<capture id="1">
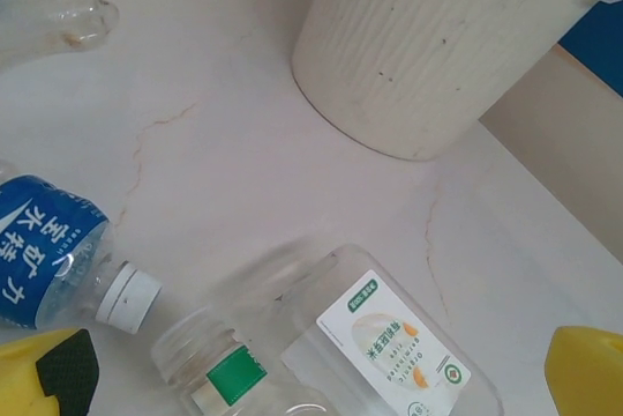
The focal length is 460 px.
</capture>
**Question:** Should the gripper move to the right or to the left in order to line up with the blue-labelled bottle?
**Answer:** Left

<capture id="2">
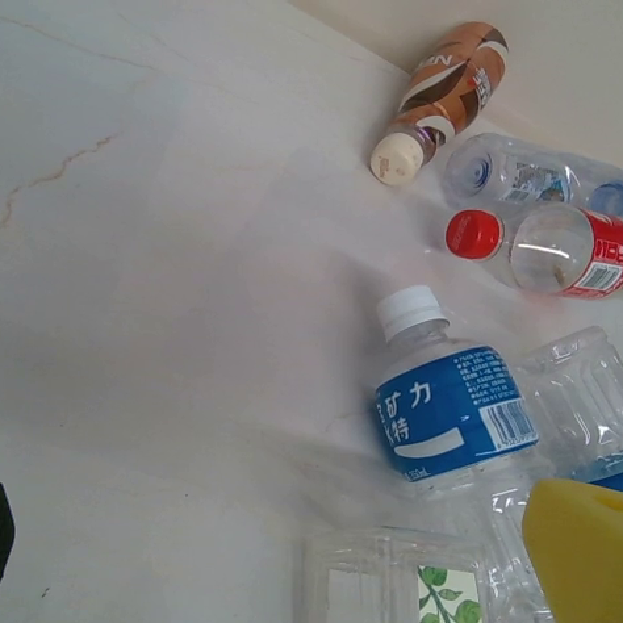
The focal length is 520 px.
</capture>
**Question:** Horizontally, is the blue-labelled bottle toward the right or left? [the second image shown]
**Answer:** Right

